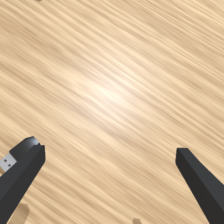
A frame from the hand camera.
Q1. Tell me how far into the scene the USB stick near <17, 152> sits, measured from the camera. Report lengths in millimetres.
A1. Approximately 180 millimetres.

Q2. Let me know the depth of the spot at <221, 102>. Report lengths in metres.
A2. Approximately 0.247 metres.

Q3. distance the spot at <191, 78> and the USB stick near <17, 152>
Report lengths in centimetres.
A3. Approximately 20.1 centimetres.

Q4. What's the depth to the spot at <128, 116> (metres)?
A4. Approximately 0.219 metres.

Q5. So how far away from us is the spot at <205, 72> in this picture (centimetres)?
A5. Approximately 25.9 centimetres.

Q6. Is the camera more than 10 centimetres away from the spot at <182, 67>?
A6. Yep.

